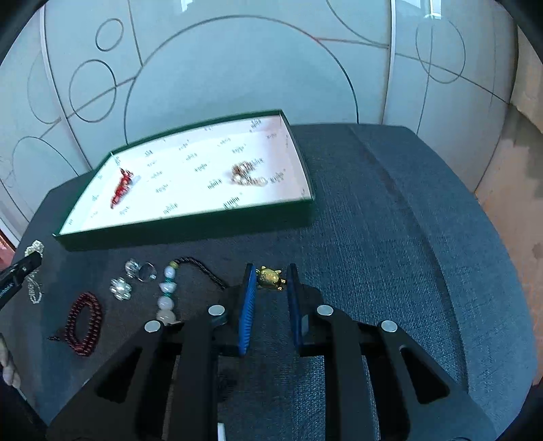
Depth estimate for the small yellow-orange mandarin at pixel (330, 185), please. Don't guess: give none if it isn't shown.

none

What distance is the green tray at pixel (190, 231) from the camera at? Don't guess: give none if it isn't shown.

The camera sees the green tray at pixel (190, 231) at a depth of 17.4 cm.

